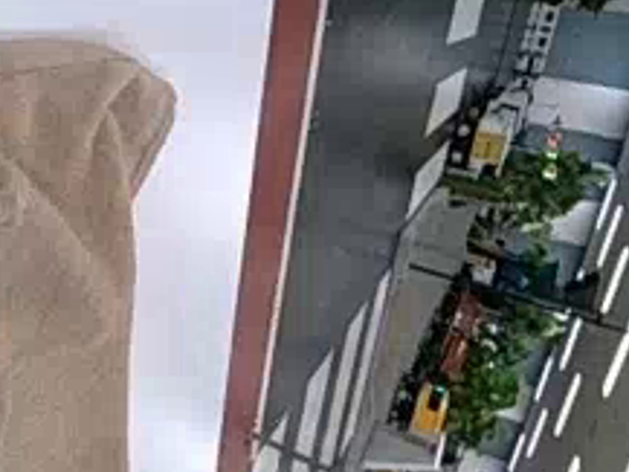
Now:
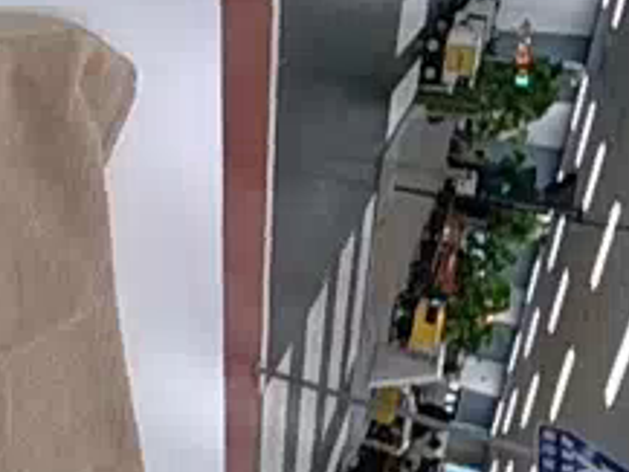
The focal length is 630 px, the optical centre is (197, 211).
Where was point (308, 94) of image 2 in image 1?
[335, 161]
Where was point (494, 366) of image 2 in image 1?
[493, 462]
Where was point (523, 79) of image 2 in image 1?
[550, 174]
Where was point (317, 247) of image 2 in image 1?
[326, 316]
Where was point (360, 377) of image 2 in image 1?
[355, 456]
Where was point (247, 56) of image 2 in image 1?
[280, 117]
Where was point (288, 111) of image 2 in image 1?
[313, 176]
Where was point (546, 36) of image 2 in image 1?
[577, 134]
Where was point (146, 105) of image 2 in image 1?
[178, 149]
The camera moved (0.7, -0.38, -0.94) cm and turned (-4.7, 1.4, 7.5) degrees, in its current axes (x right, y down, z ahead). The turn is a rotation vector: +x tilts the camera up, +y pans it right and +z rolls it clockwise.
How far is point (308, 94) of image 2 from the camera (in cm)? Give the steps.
Same point in image 1: (335, 161)
Lens distortion: small
Corrected for the turn = (335, 161) rotated by (4.7, -1.4, -7.5) degrees = (309, 92)
Shift in y = 92 - 94 = -2 px, too small to triangulate
Estimated depth ≈ 379.7 cm
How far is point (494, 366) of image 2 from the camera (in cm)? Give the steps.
Same point in image 1: (493, 462)
Lens distortion: small
Corrected for the turn = (493, 462) rotated by (4.7, -1.4, -7.5) degrees = (493, 364)
Shift in y = 364 - 366 = -2 px, too small to triangulate
Estimated depth ≈ 1438.3 cm
